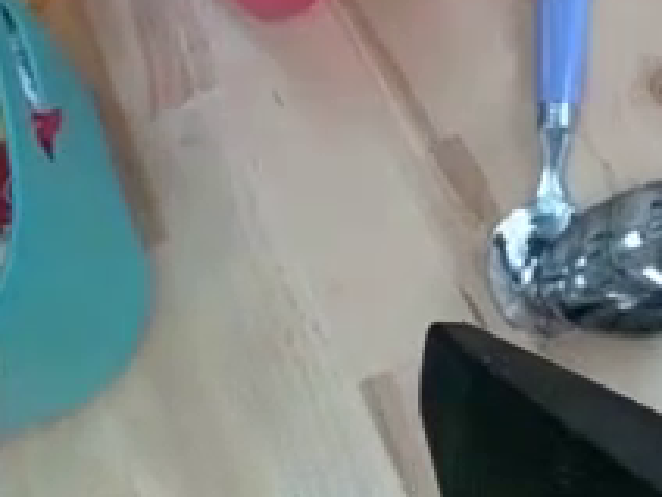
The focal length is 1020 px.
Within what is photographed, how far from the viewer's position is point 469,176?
35.8 cm

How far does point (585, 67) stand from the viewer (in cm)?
35.7

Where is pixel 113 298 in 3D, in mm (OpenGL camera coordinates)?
(-75, -17, -345)

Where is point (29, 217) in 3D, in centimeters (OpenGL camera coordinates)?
(-8.2, 0.8, -27.0)

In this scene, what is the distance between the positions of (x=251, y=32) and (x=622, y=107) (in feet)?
0.45

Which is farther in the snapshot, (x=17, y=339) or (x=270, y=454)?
(x=270, y=454)

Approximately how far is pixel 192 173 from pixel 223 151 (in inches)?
0.58

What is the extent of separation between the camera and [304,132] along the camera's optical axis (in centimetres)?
38.1

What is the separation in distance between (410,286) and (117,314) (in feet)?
0.33

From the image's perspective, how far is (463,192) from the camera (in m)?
0.36

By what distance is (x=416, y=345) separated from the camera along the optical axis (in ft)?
1.14

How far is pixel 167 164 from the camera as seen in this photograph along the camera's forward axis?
395 mm

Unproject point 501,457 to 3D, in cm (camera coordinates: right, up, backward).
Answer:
(1.5, -2.0, -10.2)

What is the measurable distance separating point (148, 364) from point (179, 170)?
76 mm

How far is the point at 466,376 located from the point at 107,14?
1.140 ft

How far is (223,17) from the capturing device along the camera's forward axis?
40.4cm

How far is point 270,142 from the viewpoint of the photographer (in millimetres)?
384

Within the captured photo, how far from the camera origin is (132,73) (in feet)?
1.35

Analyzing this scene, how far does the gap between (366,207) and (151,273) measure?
85 mm
